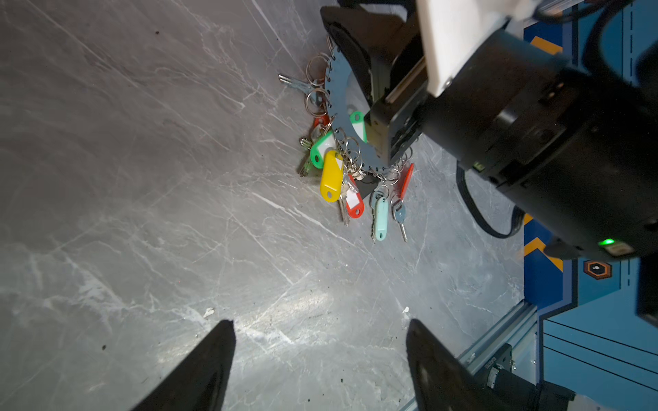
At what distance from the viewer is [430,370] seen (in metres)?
0.075

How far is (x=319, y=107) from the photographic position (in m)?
0.227

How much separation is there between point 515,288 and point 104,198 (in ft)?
2.412

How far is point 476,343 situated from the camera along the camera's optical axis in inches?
17.03

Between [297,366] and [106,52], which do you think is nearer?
[106,52]

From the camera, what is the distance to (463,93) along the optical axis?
0.366 feet

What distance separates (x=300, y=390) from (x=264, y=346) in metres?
0.064

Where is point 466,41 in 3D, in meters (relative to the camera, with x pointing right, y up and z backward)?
(0.063, 0.064, -0.099)

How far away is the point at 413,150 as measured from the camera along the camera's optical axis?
1.025ft

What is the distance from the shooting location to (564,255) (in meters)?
0.121

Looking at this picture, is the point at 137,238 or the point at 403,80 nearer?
the point at 403,80

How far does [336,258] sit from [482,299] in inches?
14.67

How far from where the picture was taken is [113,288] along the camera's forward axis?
0.474 ft

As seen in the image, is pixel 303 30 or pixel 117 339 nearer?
pixel 117 339

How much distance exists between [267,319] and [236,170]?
122 mm

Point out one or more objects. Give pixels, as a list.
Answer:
- keyring (336, 107)

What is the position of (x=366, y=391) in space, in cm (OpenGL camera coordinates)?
(5.4, -21.0, -27.1)

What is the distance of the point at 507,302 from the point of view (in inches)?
20.08
